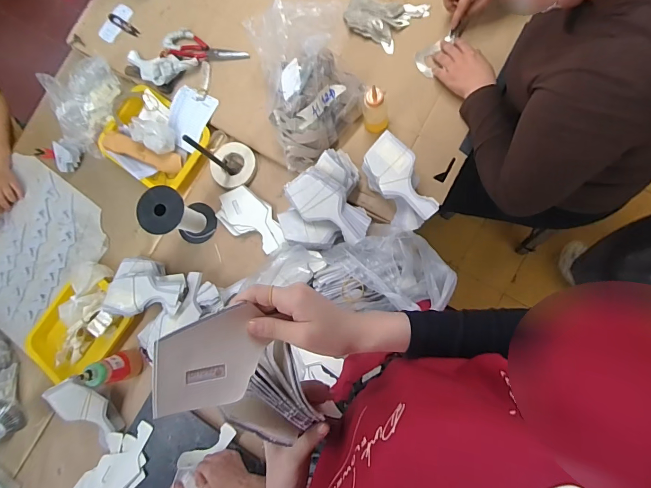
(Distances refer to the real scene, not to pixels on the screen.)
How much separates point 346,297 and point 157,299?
404 millimetres

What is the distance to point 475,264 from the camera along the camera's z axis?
55.83 inches

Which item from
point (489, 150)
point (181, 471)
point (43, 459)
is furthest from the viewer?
point (43, 459)

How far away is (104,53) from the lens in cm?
90.4

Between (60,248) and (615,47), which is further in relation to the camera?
(60,248)

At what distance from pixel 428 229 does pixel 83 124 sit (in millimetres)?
1151

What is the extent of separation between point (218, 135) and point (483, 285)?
1085 millimetres

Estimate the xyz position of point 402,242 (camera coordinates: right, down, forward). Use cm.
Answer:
(14.6, -0.2, 71.2)

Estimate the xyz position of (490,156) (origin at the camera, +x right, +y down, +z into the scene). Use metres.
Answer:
(0.305, -0.162, 0.694)

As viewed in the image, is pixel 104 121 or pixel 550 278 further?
pixel 550 278

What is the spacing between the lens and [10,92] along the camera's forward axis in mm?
1623

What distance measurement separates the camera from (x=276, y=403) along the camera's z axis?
0.369 m

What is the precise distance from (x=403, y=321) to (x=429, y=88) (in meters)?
0.605

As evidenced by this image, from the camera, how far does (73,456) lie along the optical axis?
2.846ft

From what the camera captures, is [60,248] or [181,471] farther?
[60,248]

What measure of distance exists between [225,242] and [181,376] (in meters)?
0.569

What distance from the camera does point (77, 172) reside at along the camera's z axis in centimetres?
95.1

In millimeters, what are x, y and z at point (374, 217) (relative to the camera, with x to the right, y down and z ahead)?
(106, -56, 803)

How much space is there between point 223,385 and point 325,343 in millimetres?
101

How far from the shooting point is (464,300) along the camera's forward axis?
1.420 meters

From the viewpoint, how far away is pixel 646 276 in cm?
103.8

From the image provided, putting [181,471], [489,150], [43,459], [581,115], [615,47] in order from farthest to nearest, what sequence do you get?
[43,459]
[181,471]
[489,150]
[581,115]
[615,47]

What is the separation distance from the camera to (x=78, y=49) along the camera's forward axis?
94.8 centimetres
